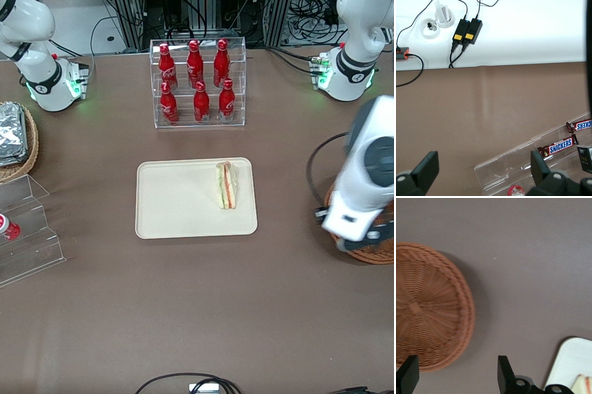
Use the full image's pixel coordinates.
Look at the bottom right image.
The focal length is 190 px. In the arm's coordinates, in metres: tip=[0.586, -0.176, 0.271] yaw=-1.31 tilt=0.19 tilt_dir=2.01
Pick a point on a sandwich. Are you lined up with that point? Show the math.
Sandwich: pixel (589, 390)
Spot straight below the gripper: (489, 300)
Offset right in the image ≈ 0.228 m
Offset up in the image ≈ -0.202 m
Image right, in the arm's axes = (cos(yaw), sin(yaw)) = (cos(-1.31), sin(-1.31)) = (0.258, -0.966)
Image up, in the arm's axes = (-sin(yaw), cos(yaw)) = (0.966, 0.258)
Move = offset right × image right + offset up × image up = 0.228 × (0.258, -0.966) + (-0.202) × (0.966, 0.258) = (-0.136, -0.272) m
Target = tip + move = (0.586, -0.176) + (-0.136, -0.272) = (0.450, -0.448) m
Length of the move = √((-0.136)² + (-0.272)²) = 0.304 m
Lined up (within 0.02 m)? 0.304 ≥ 0.02, so no
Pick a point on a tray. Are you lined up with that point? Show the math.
Tray: pixel (579, 362)
Spot straight below the gripper: (489, 300)
Offset right in the image ≈ 0.200 m
Offset up in the image ≈ -0.133 m
Image right, in the arm's axes = (cos(yaw), sin(yaw)) = (cos(-1.31), sin(-1.31)) = (0.258, -0.966)
Image up, in the arm's axes = (-sin(yaw), cos(yaw)) = (0.966, 0.258)
Move = offset right × image right + offset up × image up = 0.200 × (0.258, -0.966) + (-0.133) × (0.966, 0.258) = (-0.077, -0.228) m
Target = tip + move = (0.586, -0.176) + (-0.077, -0.228) = (0.509, -0.404) m
Length of the move = √((-0.077)² + (-0.228)²) = 0.241 m
Lined up (within 0.02 m)? 0.241 ≥ 0.02, so no
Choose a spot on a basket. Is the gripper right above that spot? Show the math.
Basket: pixel (411, 303)
Spot straight below the gripper: (489, 300)
Offset right in the image ≈ -0.185 m
Offset up in the image ≈ -0.010 m
Image right, in the arm's axes = (cos(yaw), sin(yaw)) = (cos(-1.31), sin(-1.31)) = (0.258, -0.966)
Image up, in the arm's axes = (-sin(yaw), cos(yaw)) = (0.966, 0.258)
Move = offset right × image right + offset up × image up = -0.185 × (0.258, -0.966) + (-0.010) × (0.966, 0.258) = (-0.057, 0.176) m
Target = tip + move = (0.586, -0.176) + (-0.057, 0.176) = (0.529, 0.000) m
Length of the move = √((-0.057)² + 0.176²) = 0.185 m
Lined up (within 0.02 m)? 0.185 ≥ 0.02, so no
